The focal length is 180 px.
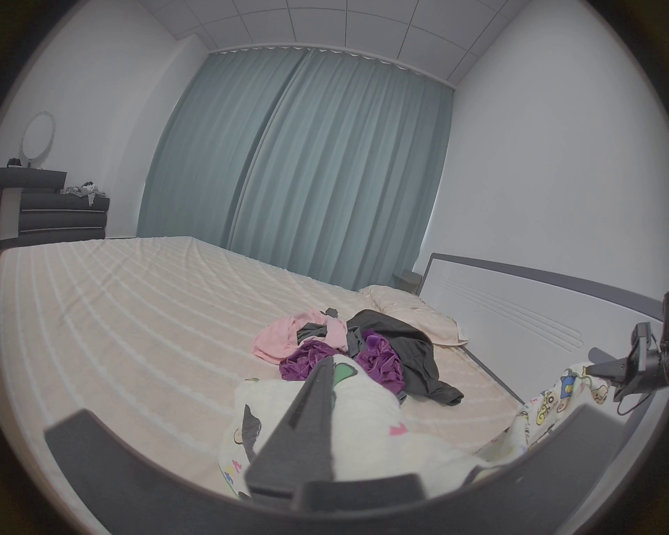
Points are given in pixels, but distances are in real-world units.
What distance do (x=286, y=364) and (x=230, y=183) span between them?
1.766m

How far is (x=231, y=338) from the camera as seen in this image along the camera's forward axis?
0.409 metres

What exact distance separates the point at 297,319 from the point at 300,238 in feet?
3.878

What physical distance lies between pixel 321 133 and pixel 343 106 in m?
0.402

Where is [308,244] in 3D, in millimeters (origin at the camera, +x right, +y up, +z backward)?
(-220, 203, -1576)

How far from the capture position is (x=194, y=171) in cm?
147.3

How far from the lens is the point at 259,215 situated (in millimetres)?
1548

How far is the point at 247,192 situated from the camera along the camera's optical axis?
1516mm

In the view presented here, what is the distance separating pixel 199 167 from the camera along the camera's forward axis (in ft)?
4.813

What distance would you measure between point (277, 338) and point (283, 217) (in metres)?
1.331

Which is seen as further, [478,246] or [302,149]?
[302,149]

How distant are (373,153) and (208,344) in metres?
1.782

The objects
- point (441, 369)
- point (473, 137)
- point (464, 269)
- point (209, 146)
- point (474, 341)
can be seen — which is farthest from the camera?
point (209, 146)

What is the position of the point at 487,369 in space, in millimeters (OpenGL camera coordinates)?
(621, -411, -526)

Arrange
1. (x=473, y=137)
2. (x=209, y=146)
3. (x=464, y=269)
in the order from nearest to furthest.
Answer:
(x=464, y=269) → (x=473, y=137) → (x=209, y=146)

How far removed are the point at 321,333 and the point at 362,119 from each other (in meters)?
1.889

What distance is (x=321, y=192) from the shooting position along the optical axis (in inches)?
59.67

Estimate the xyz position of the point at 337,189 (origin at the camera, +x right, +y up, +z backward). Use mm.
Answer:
(34, 689, -1519)

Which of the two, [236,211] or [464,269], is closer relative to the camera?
[464,269]

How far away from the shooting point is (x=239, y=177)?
4.905ft

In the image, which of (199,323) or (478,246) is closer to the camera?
(199,323)

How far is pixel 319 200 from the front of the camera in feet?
5.004

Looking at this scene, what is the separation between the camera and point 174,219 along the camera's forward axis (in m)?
1.539
